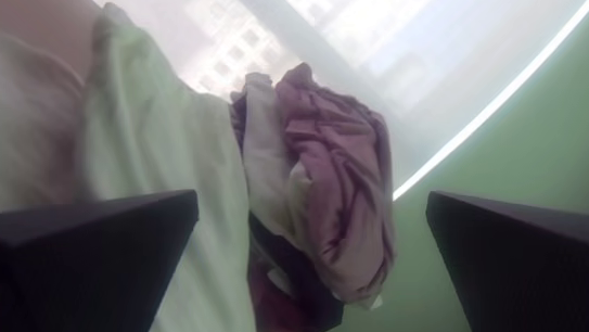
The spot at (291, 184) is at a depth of 295 mm.
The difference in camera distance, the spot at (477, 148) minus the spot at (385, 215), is 479 mm.
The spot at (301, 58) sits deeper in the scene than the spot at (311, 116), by 321 mm.
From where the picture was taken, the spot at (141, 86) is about 208 mm away.
